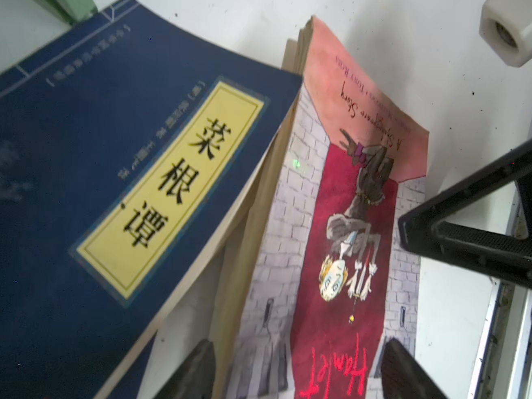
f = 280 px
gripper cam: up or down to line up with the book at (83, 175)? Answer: up
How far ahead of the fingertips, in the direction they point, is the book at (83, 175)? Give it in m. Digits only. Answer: 0.048
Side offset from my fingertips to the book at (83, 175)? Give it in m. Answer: 0.093 to the left
